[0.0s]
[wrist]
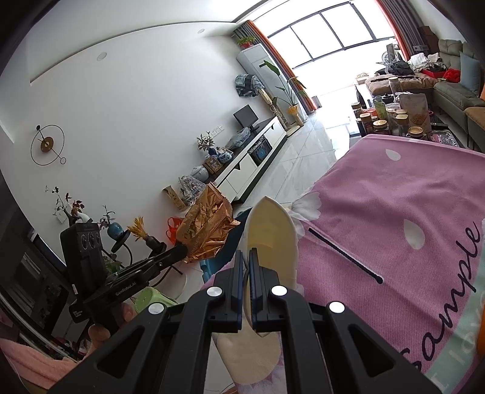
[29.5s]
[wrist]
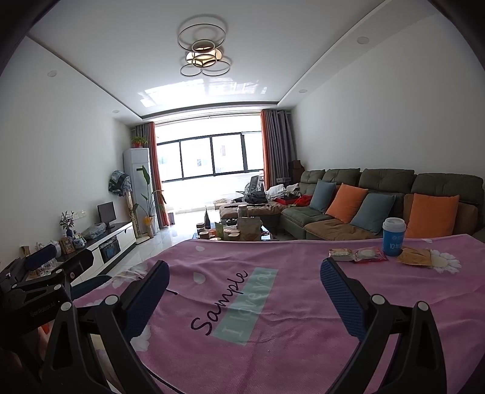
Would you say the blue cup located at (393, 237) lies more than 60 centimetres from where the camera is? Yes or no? No
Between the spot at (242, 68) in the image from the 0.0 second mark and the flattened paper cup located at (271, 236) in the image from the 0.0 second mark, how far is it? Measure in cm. It comes to 347 centimetres.
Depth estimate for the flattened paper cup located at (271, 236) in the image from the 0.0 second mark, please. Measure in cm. I'd say 13 centimetres.
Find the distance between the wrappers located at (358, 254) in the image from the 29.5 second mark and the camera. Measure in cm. 33 centimetres.
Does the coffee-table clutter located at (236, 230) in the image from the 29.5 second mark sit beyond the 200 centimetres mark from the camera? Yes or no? No
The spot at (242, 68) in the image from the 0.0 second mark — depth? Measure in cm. That's 256 centimetres.
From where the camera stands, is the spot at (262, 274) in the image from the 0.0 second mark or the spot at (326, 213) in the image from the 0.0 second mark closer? the spot at (262, 274) in the image from the 0.0 second mark
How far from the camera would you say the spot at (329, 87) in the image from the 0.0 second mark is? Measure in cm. It's 319 centimetres away.
